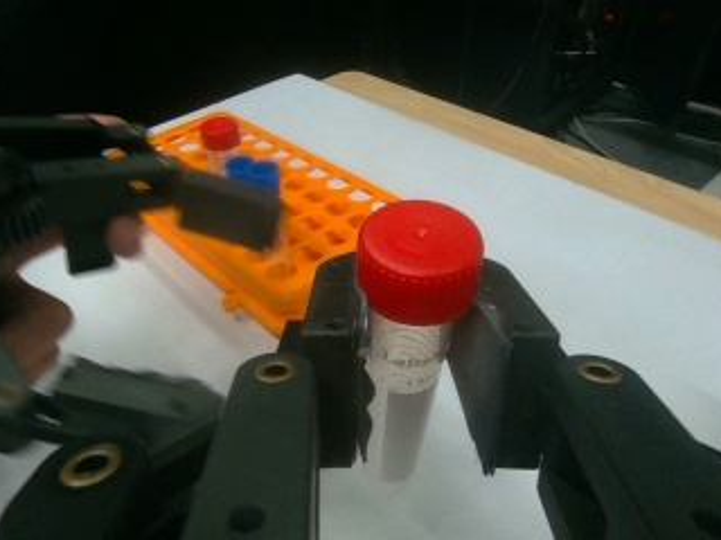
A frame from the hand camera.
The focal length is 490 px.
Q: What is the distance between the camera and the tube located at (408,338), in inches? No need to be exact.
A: Around 3 inches.
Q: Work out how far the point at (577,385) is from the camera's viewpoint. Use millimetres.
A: Around 66 millimetres.
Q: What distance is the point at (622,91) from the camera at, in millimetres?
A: Around 1981 millimetres.
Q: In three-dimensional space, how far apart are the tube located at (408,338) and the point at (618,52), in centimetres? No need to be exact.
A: Around 215 centimetres.
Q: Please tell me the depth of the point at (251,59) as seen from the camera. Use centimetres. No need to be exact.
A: Around 123 centimetres.
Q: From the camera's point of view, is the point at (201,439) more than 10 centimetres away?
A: No.
